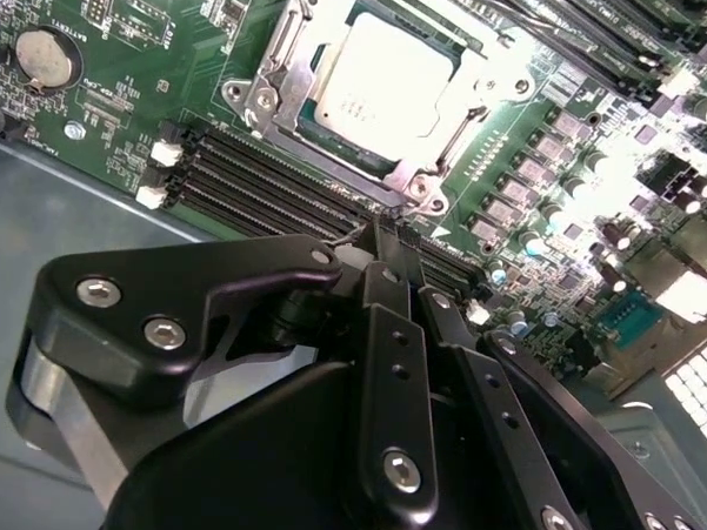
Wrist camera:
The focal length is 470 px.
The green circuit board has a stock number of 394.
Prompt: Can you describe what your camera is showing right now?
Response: My black gripper is in front of a green circuit board with a processor socket, long dark slots and many small electronic components.

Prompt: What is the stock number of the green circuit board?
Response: 394

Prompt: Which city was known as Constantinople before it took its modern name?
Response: Istanbul, in Turkey, was formerly known as Constantinople.

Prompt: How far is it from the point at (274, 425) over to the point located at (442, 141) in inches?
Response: 5.5in.

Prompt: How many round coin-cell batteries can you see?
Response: Just one

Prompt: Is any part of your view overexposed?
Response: Yes, there is bright glare on the processor's metal top and on parts of the right side of the board.

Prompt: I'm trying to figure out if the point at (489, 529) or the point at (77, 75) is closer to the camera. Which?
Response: The point at (489, 529).

